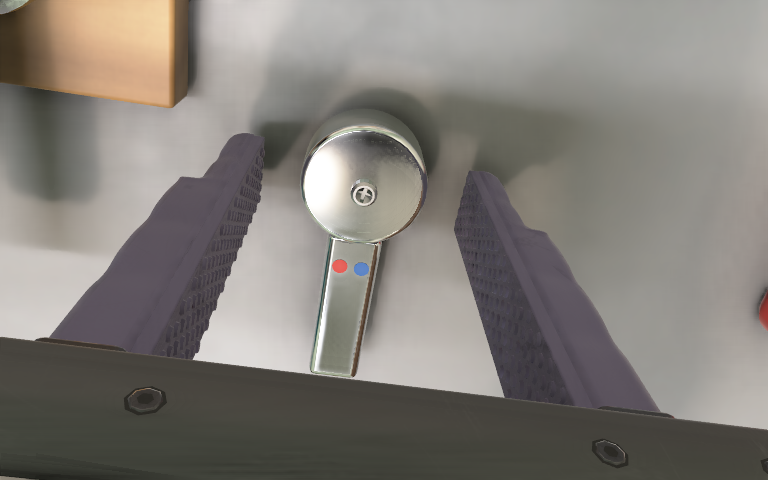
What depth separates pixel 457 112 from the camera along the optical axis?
21.1 cm

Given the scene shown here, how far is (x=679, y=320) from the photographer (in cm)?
25.5

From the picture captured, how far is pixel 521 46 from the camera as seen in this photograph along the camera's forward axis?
20.1 centimetres

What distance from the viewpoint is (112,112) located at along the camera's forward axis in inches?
8.18

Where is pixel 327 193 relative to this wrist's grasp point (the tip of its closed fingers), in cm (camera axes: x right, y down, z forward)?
(-1.2, 0.4, -0.7)

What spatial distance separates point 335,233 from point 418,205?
0.031 m

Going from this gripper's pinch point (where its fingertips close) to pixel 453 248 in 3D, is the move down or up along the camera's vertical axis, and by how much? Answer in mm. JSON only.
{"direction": "down", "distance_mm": 23}

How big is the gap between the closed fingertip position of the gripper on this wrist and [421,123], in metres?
0.031

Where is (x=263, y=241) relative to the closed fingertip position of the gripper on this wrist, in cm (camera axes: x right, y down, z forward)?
(-4.1, 2.0, 2.6)

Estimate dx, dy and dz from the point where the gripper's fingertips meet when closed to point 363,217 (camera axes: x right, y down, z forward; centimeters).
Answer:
(0.0, 1.2, -0.3)

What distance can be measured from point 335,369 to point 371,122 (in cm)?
10.2

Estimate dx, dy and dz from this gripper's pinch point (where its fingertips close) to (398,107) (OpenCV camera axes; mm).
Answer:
(13, -28, 2)

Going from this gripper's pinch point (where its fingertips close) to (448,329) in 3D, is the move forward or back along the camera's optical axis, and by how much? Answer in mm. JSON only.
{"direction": "forward", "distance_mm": 47}

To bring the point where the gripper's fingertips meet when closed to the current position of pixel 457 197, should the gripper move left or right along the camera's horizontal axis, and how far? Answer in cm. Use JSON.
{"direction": "right", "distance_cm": 3.6}

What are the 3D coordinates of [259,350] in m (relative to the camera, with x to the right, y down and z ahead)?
(-0.055, 0.049, 0.257)

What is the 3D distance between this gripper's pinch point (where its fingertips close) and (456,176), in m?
0.038

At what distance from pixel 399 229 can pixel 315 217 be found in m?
0.030

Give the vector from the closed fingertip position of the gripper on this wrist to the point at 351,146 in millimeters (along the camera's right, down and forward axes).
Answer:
(-3, -11, -14)

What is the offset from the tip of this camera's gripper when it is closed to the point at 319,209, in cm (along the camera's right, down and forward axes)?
(-1.5, 0.9, -0.4)

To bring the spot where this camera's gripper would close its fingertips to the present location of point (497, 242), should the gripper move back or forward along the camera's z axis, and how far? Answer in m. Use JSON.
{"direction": "back", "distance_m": 0.050}
